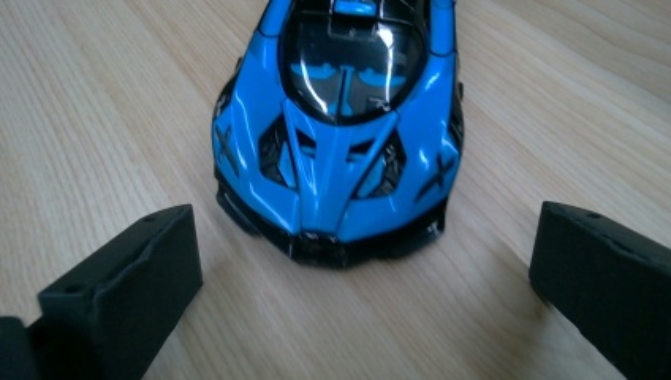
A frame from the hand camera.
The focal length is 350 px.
distance camera to the point at 402,132: 9 cm
camera-nearest of the point at 473,87 and the point at 279,292: the point at 279,292
point-to-point distance the point at 176,113–the point at 147,233: 7 cm
the point at 176,113 distance to camera: 12 cm
the point at 75,325 depth estimate: 5 cm
